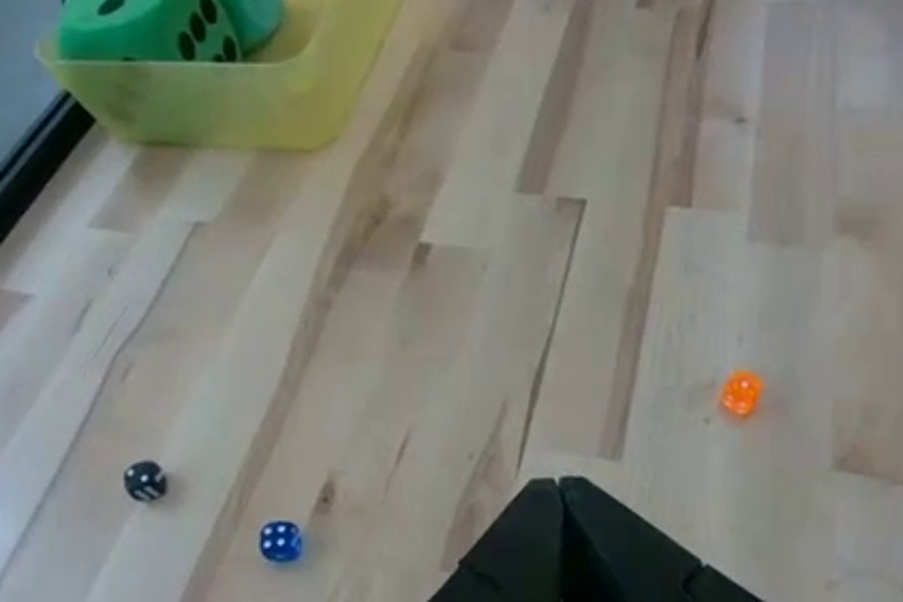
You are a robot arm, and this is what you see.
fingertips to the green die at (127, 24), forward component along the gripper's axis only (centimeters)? 34.7
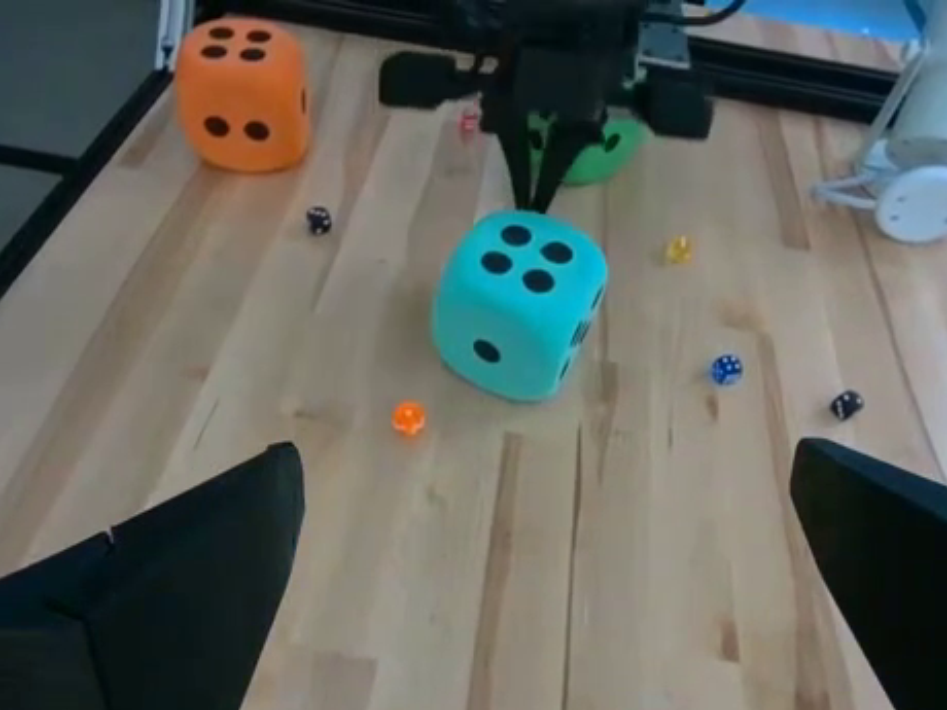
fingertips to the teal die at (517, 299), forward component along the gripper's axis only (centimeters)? 24.3
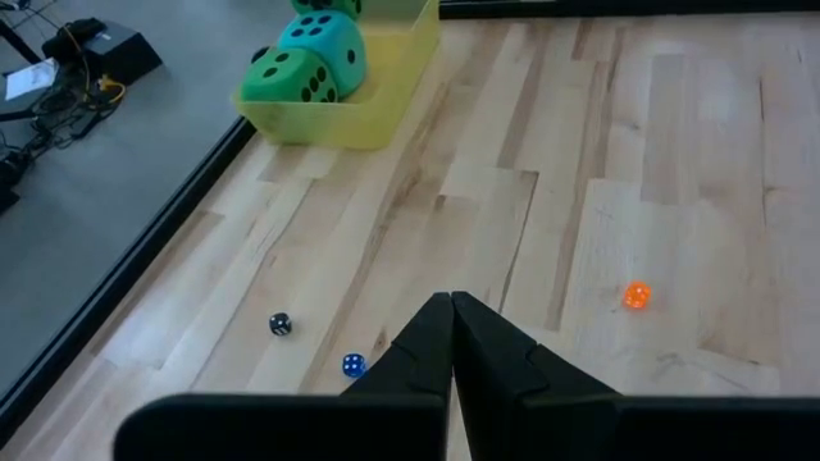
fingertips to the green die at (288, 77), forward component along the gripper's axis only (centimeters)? 37.0
